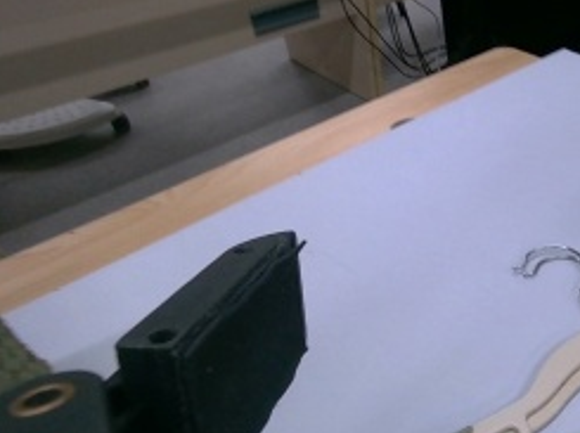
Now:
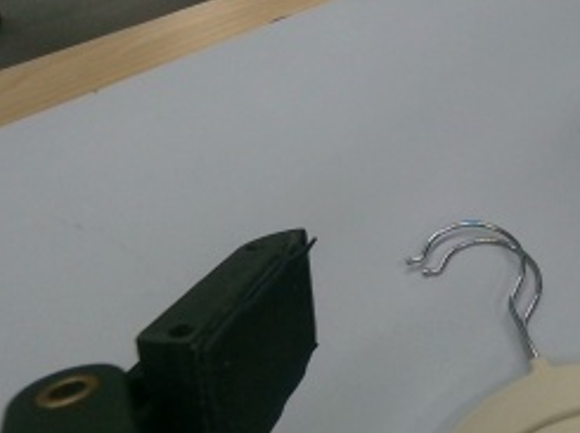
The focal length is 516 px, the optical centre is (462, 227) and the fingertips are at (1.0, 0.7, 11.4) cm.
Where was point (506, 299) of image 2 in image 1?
[578, 288]
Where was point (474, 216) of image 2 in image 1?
[553, 241]
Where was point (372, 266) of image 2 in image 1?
[491, 272]
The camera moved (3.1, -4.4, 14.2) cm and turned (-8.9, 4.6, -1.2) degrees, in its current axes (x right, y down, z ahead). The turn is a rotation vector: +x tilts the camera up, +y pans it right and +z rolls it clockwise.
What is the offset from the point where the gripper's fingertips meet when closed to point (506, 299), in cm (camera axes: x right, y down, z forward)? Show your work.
Match in image 1: (578, 288)
Lens distortion: small
Corrected for the turn = (578, 288) rotated by (8.9, -4.6, 1.2) degrees = (534, 209)
Shift in y = 209 - 299 = -90 px
Pixels from centre = 209 - 227 = -18 px
Depth = (focal length * move down - pixels from centre * move ahead) / shift = (516 * (-4.4) - (-18) * 14.2) / (-90) = (-2270.4 - (-255.6)) / (-90) = -2014.8 / (-90) = 22.4 cm
Right of the camera = (x - centre x) * depth / focal length = (506 - 462) * 22.4 / 516 = 1.9 cm
Down from the camera = (y - centre y) * depth / focal length = (299 - 227) * 22.4 / 516 = 3.1 cm
Offset = (right, down, depth) - fingertips = (1.9, 3.1, 22.4) - (1.0, 0.7, 11.4) = (0.9, 2.4, 11.0) cm
Between the fingers? no
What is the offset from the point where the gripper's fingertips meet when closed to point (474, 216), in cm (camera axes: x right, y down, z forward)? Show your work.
Match in image 1: (553, 241)
Lens distortion: small
Corrected for the turn = (553, 241) rotated by (8.9, -4.6, 1.2) degrees = (512, 162)
Shift in y = 162 - 216 = -54 px
Pixels from centre = 162 - 227 = -65 px
Depth = (focal length * move down - pixels from centre * move ahead) / shift = (516 * (-4.4) - (-65) * 14.2) / (-54) = (-2270.4 - (-923)) / (-54) = -1347.4 / (-54) = 25.0 cm
Right of the camera = (x - centre x) * depth / focal length = (474 - 462) * 25.0 / 516 = 0.6 cm
Down from the camera = (y - centre y) * depth / focal length = (216 - 227) * 25.0 / 516 = -0.5 cm
Offset = (right, down, depth) - fingertips = (0.6, -0.5, 25.0) - (1.0, 0.7, 11.4) = (-0.4, -1.2, 13.6) cm
Between the fingers? no
